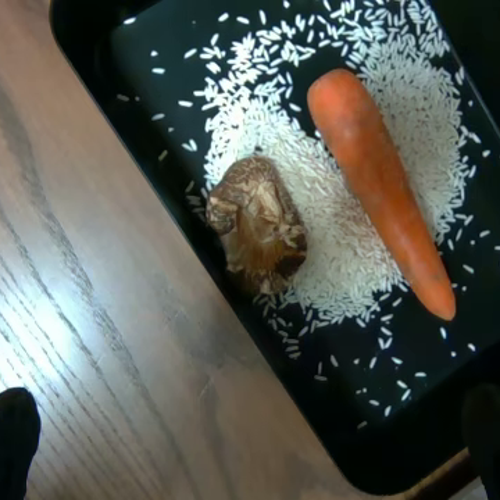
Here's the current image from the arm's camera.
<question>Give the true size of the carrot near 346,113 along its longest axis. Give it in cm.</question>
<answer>13.6 centimetres</answer>
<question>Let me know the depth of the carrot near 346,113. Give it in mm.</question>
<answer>208 millimetres</answer>
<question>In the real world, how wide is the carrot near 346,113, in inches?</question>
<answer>0.9 inches</answer>
